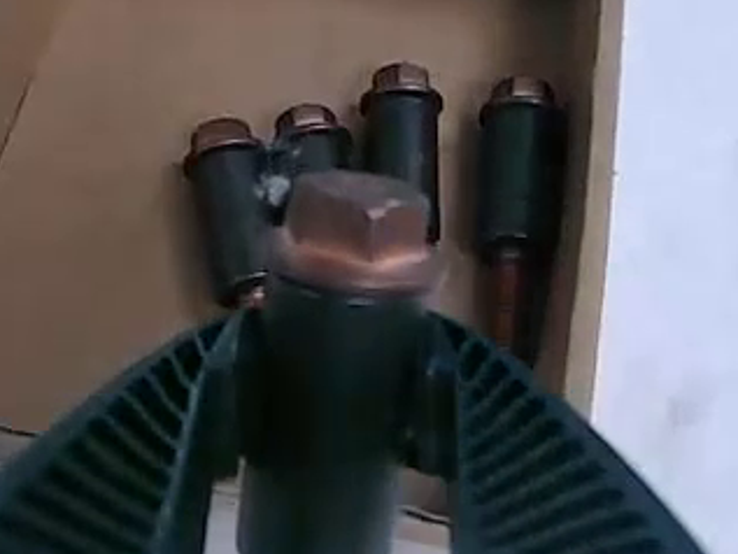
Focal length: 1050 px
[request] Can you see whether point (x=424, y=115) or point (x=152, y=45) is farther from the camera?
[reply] Point (x=152, y=45).
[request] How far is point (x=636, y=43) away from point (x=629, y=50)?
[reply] About 0.3 cm.
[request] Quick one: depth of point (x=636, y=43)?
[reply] About 28.8 cm.
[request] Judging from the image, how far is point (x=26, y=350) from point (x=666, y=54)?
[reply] About 18.5 cm.
